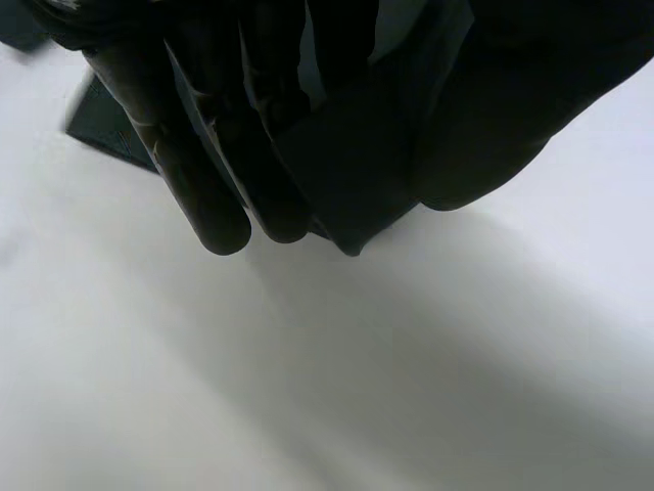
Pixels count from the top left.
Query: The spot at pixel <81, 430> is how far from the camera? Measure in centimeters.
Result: 34.3 cm
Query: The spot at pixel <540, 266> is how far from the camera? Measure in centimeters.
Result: 31.6 cm
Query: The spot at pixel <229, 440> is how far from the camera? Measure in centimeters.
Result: 32.4 cm
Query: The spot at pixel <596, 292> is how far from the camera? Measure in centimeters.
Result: 30.6 cm
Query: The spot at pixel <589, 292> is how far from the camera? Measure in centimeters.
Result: 30.7 cm
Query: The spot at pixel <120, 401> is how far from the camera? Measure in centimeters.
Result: 34.4 cm
